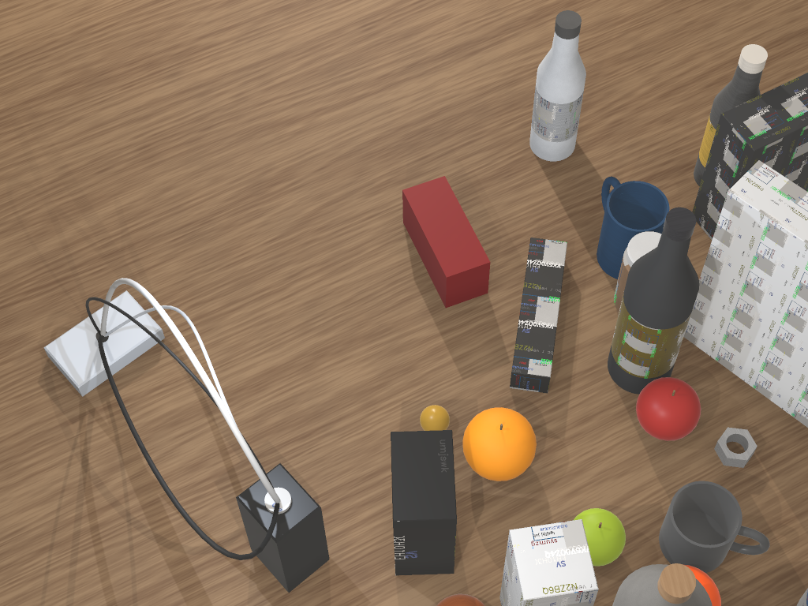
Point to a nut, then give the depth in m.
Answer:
[740, 439], 1.535 m

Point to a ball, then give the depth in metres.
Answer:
[434,418], 1.528 metres

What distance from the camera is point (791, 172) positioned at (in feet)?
5.271

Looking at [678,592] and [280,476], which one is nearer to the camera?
[678,592]

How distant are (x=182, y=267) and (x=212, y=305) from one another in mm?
69

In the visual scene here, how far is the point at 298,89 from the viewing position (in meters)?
1.828

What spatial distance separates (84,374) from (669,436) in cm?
67.5

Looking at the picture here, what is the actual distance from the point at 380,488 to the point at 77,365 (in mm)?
385

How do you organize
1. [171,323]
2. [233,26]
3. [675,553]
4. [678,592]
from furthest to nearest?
[233,26]
[675,553]
[171,323]
[678,592]

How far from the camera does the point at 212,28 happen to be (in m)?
1.889

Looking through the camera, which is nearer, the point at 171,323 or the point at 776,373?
the point at 171,323

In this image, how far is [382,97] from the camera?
5.968 ft

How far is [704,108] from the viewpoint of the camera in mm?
1802

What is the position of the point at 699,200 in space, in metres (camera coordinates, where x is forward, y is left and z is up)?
(1.674, -0.367, 0.127)

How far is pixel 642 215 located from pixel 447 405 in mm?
343

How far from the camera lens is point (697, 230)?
1.700 m

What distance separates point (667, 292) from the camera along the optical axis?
1405 millimetres

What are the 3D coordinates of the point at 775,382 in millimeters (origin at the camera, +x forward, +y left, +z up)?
(1539, -423, -90)

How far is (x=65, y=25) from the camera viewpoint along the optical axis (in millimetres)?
1894
